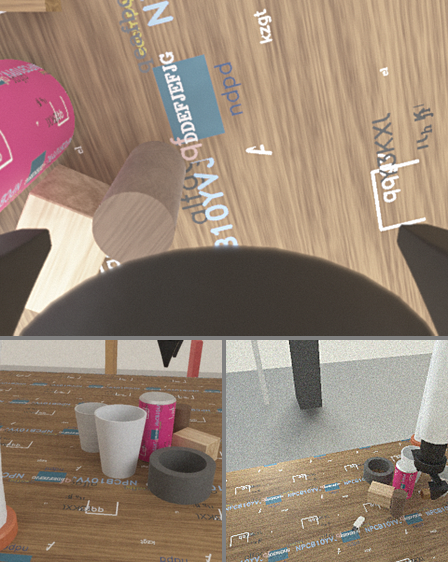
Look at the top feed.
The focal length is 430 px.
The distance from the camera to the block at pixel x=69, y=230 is 24 cm.
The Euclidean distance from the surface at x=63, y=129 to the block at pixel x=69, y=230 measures 6 cm.
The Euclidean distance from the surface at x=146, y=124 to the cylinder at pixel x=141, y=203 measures 8 cm.
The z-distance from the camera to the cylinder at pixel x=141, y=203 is 20 cm.
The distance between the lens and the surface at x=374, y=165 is 28 cm.
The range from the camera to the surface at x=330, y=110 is 27 cm.
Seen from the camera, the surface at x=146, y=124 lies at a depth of 27 cm.
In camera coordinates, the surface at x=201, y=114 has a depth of 27 cm.
